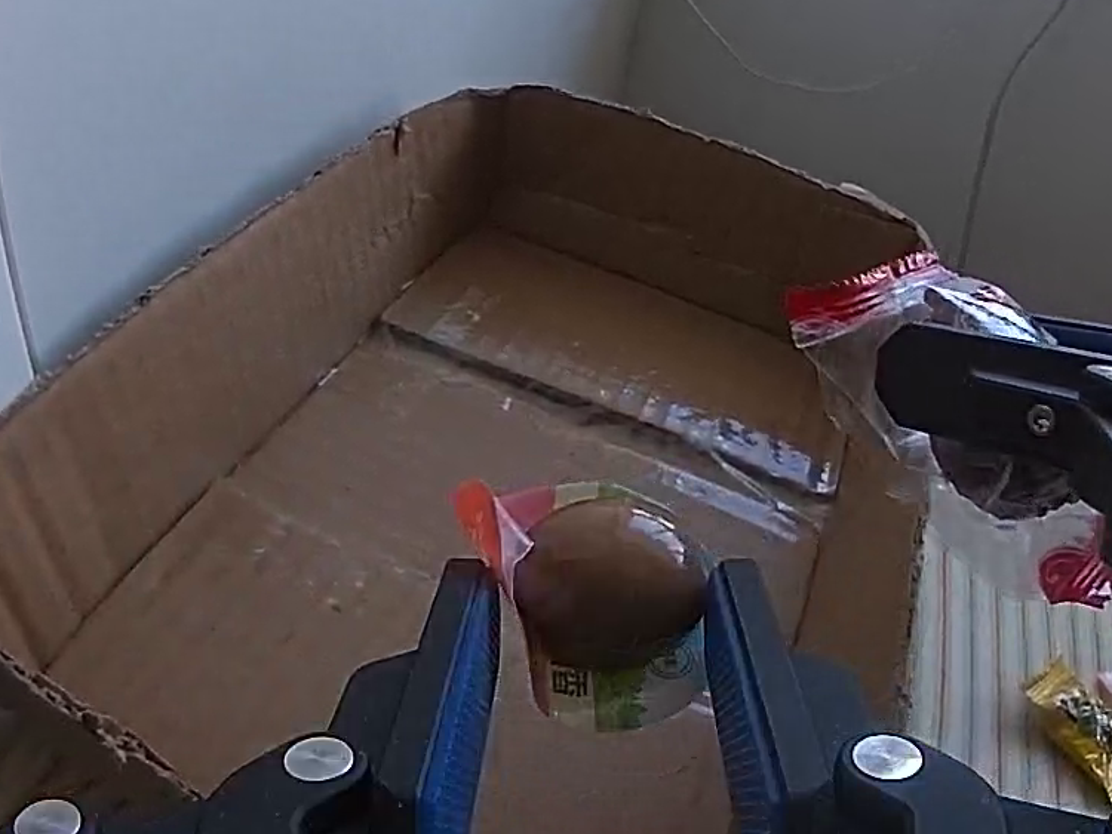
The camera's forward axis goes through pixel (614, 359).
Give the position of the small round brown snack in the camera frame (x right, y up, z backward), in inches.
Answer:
(0.0, -1.2, -4.5)
